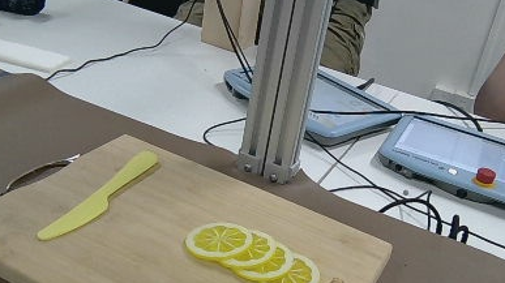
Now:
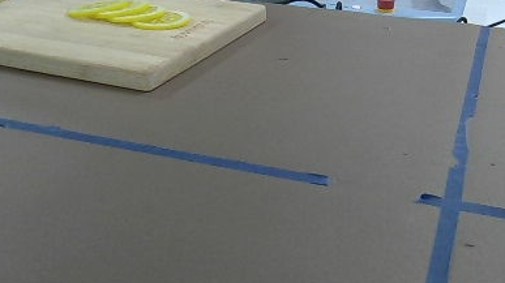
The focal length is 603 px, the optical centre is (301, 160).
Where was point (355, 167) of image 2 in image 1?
out of view
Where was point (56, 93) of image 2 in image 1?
out of view
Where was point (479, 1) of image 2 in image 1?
out of view
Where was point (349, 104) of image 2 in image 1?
out of view
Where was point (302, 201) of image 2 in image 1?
out of view
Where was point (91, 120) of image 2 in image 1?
out of view
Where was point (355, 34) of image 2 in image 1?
out of view
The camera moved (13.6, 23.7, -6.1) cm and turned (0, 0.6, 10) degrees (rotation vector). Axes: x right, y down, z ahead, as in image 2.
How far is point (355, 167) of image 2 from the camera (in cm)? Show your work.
In image 1: out of view, so can't triangulate
Depth by eye: about 37.5 cm
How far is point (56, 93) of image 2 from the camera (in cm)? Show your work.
In image 1: out of view, so can't triangulate
Depth by eye: about 46.3 cm
